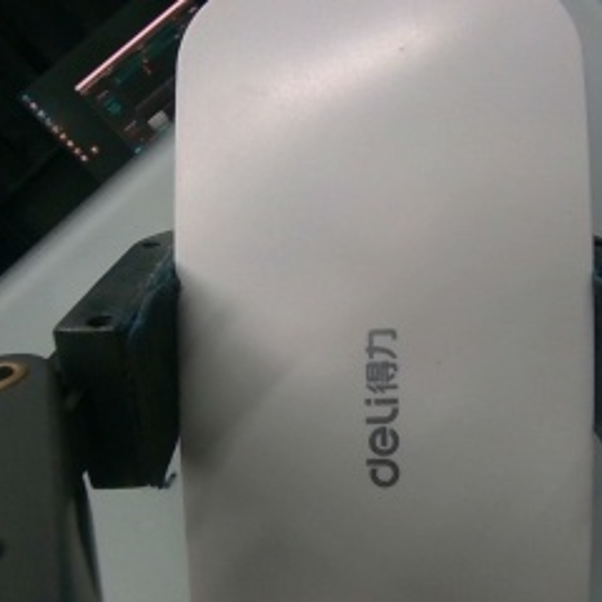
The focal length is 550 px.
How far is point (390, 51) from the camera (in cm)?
9.4
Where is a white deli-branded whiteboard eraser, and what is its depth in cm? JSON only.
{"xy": [382, 232], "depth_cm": 9.3}
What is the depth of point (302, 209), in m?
0.094
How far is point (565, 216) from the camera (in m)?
0.092
